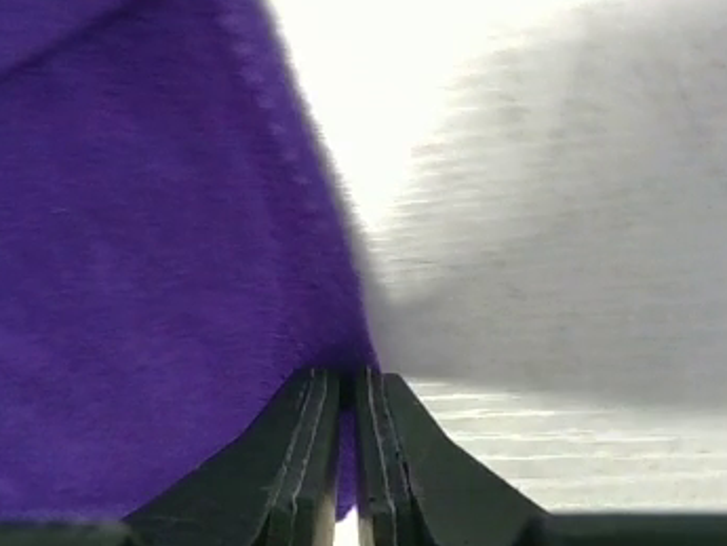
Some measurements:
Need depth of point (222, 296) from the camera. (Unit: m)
Roughly 0.155 m.
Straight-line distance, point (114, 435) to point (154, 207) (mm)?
Best guess: 64 mm.
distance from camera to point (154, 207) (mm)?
Maybe 147 mm.
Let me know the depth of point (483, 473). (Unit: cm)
Somewhere near 9.3 cm.
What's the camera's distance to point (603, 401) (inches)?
About 5.9 in from the camera.
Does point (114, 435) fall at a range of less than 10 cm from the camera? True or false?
False.
